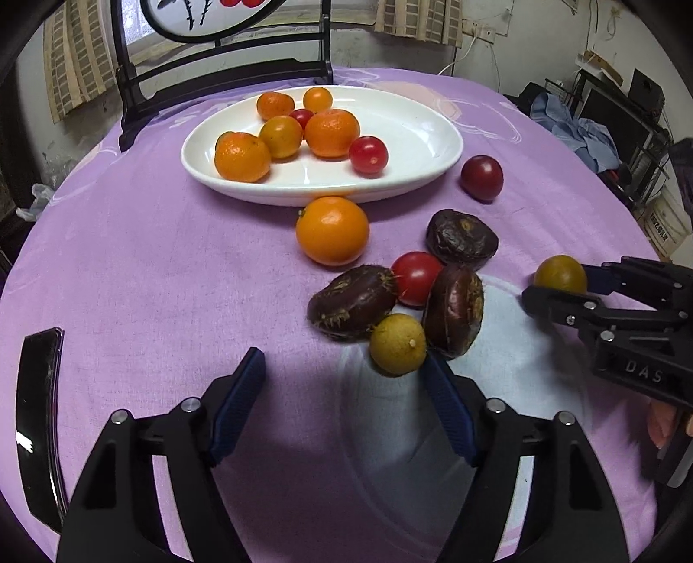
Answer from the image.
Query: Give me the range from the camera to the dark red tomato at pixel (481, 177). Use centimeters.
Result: Roughly 18 centimeters.
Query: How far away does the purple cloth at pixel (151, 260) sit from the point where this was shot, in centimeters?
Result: Roughly 15 centimeters from the viewpoint.
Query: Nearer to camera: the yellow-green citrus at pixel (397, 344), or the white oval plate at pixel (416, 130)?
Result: It looks like the yellow-green citrus is nearer.
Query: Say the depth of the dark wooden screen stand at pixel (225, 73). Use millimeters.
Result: I'd estimate 298 millimeters.
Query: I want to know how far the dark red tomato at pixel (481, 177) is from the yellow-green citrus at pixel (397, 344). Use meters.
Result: I'd say 0.16 meters.
